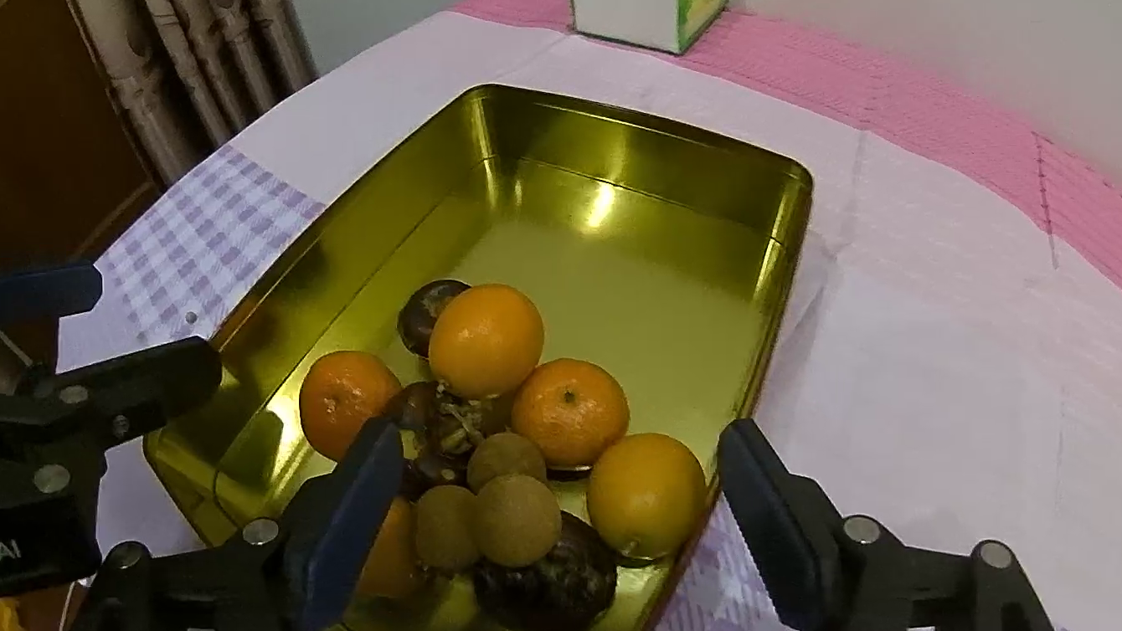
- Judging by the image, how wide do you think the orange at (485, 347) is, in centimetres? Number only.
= 3.5
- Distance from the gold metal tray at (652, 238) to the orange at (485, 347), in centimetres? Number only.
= 11.2
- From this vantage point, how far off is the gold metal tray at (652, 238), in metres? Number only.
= 0.238
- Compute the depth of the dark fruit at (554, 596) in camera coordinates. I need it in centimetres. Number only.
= 12.6
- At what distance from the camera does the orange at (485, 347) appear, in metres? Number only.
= 0.158
